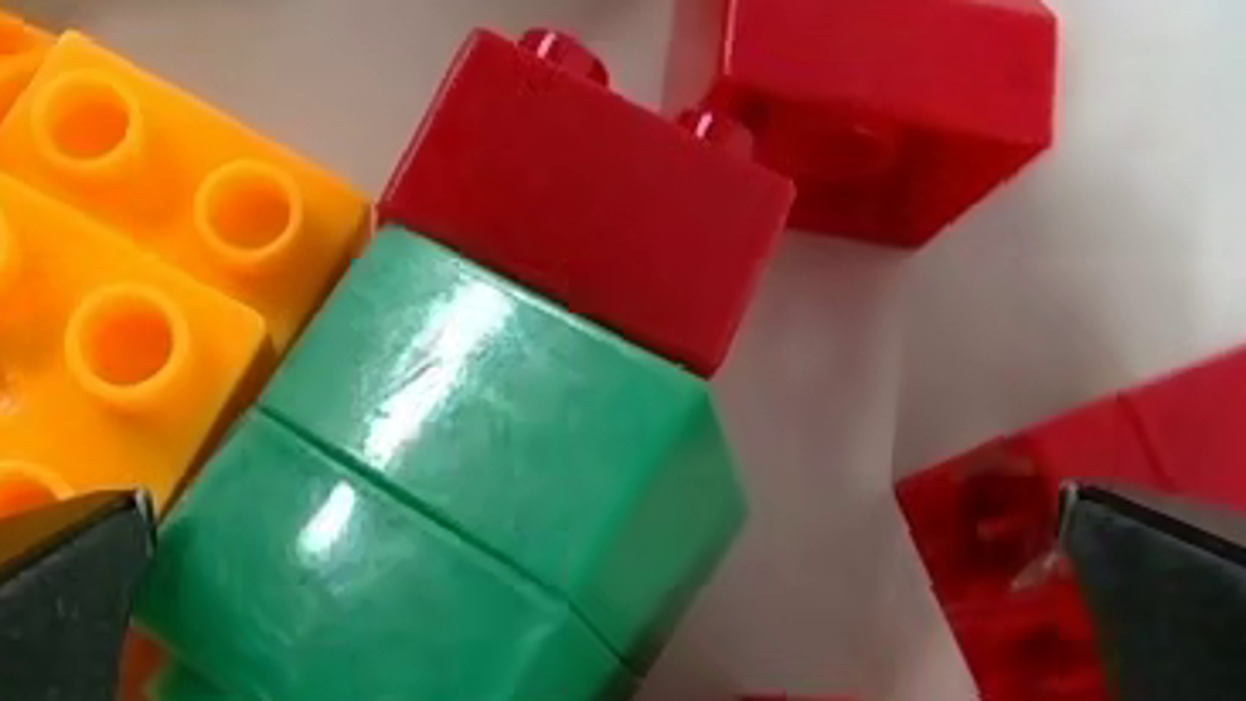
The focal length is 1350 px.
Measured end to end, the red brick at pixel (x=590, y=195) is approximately 2.8 centimetres.
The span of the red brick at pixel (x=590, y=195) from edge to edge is 1.7 centimetres.
